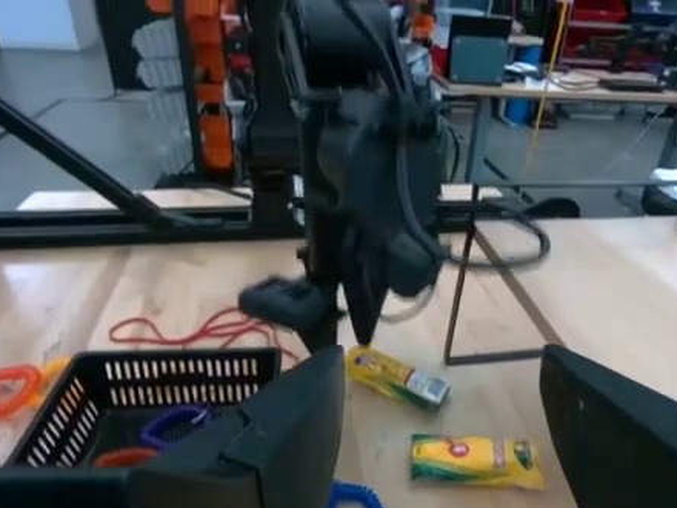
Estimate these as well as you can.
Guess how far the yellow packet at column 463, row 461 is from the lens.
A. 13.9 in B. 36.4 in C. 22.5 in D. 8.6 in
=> A.
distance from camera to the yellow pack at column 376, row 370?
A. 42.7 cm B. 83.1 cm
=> A.
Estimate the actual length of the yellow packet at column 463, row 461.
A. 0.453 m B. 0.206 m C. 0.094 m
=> C.
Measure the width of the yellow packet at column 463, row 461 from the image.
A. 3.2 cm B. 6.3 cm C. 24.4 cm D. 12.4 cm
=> A.
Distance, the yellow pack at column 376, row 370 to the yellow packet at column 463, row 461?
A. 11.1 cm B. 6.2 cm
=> A.
